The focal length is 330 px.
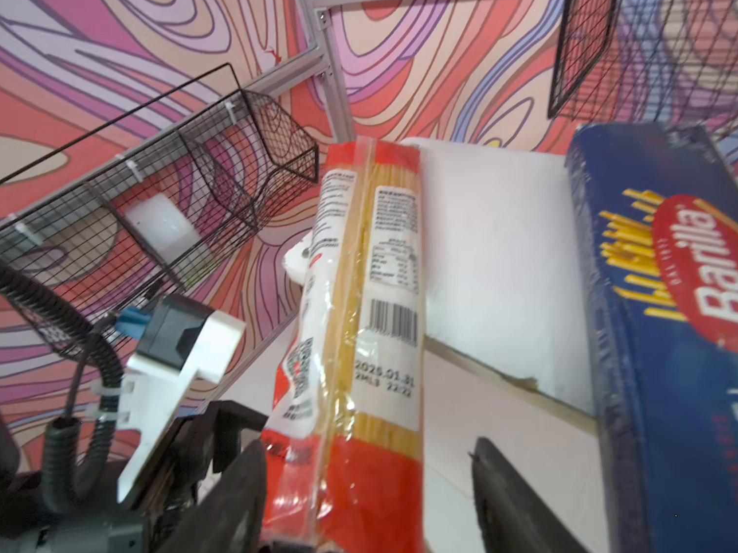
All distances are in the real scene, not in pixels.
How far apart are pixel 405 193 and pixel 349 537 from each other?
196mm

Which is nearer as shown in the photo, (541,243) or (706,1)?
(541,243)

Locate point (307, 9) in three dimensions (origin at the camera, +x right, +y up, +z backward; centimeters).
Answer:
(-10.1, 41.4, -53.3)

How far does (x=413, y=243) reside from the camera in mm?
216

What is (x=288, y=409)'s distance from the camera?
15.0 cm

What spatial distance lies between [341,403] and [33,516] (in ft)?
0.523

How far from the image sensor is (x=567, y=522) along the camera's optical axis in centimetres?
34.6

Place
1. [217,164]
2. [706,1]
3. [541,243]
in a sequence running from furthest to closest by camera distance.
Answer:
[217,164] > [706,1] > [541,243]

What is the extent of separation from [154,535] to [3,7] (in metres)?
0.479

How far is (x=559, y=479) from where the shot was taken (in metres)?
0.370

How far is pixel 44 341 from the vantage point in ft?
1.449

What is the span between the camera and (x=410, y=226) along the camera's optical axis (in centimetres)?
22.4

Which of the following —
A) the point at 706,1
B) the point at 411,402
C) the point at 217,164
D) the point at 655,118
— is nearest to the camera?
the point at 411,402

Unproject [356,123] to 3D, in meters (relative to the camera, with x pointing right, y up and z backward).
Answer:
(-0.027, 0.296, -0.674)

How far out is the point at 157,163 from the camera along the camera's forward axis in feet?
1.434

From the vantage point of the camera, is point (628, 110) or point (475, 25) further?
point (475, 25)

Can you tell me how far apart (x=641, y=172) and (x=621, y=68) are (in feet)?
0.912

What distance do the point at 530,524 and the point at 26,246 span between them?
52.3 cm

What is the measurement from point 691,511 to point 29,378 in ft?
2.138

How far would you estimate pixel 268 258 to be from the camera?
0.668 m

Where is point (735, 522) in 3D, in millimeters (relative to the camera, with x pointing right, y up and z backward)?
(99, -62, -92)

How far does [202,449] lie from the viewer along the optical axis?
0.195 m

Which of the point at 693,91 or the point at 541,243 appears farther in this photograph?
the point at 693,91
